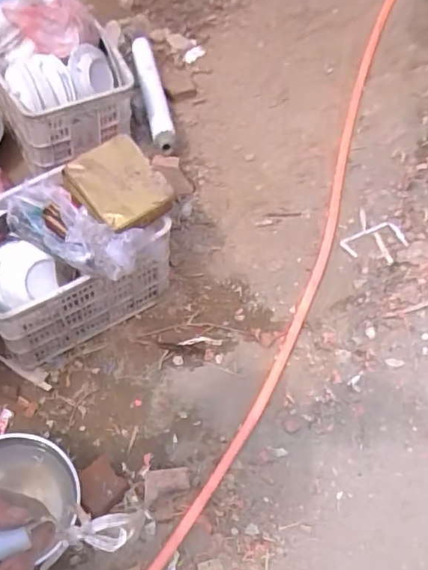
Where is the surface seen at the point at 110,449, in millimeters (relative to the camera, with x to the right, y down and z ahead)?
(-273, 435, 1335)

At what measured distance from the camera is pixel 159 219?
4.537 feet

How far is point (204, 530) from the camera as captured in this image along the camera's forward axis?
122.1 centimetres

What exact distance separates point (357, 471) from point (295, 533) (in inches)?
8.88

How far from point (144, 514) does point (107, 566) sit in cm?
14.9

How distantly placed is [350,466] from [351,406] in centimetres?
16.7

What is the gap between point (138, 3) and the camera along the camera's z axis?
2351 mm

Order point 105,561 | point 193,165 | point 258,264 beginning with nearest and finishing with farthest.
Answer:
point 105,561
point 258,264
point 193,165

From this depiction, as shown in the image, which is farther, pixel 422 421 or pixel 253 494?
pixel 422 421

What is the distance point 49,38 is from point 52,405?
1045 mm

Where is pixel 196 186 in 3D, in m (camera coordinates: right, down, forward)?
(-0.068, -0.305, 1.834)

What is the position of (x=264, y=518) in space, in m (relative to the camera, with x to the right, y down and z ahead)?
(0.124, 0.574, 1.258)

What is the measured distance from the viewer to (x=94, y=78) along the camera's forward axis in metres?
1.630

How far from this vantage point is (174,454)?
1.330 meters

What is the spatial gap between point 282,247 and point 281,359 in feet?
1.227

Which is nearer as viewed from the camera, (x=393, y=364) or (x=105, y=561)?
(x=105, y=561)

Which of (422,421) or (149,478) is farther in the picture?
(422,421)

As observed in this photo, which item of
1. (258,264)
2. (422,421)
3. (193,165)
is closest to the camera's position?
(422,421)

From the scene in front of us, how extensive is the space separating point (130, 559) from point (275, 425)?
50.5 cm

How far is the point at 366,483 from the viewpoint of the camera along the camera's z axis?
1.334 meters

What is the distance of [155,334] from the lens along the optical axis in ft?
5.040

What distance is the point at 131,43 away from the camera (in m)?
2.104

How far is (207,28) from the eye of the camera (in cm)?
238.1
